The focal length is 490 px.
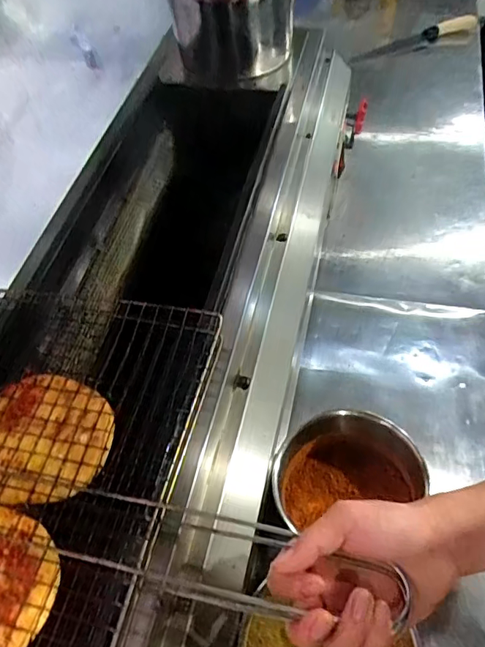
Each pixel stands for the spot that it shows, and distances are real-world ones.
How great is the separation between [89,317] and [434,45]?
0.946 metres

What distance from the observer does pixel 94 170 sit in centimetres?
63.1

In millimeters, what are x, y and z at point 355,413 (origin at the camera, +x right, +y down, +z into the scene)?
(124, 99, 534)

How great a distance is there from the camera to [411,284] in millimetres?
752

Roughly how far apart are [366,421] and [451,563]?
226mm

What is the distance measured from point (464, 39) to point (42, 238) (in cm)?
93.9

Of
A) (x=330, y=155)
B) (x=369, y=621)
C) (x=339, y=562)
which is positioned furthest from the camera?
(x=330, y=155)

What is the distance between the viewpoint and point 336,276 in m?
0.777

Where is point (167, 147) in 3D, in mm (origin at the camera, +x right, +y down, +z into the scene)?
(-117, -275, 795)

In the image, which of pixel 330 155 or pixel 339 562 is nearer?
pixel 339 562

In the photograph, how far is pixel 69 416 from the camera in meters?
0.402

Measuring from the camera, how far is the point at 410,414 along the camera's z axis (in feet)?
2.142

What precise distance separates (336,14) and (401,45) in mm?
430

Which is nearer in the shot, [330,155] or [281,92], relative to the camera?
[281,92]

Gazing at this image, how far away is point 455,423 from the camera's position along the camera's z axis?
2.091 feet

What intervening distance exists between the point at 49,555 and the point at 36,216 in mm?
743

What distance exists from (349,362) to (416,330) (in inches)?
4.54

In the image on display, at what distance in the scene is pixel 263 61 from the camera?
29.72 inches

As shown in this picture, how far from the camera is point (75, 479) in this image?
37.1cm

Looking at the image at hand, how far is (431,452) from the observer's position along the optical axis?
65.4cm

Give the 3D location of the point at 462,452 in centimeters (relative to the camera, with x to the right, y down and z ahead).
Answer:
(29.3, 17.2, 64.1)

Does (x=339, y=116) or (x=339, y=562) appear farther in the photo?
(x=339, y=116)

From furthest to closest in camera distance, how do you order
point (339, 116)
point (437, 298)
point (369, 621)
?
point (339, 116), point (437, 298), point (369, 621)
